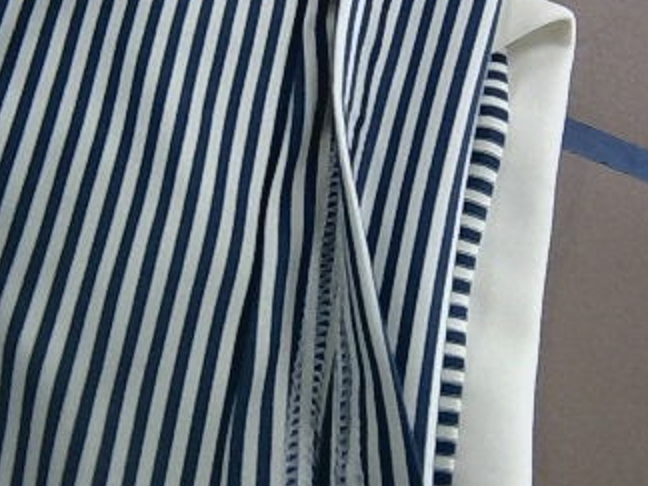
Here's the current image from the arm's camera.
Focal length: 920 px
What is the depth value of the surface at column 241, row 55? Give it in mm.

about 230mm

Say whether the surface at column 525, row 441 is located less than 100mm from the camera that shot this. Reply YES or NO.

NO

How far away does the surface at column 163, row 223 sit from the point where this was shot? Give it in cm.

about 21.5cm

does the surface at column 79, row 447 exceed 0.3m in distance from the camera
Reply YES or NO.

NO

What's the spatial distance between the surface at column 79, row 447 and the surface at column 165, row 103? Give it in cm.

about 8.2cm

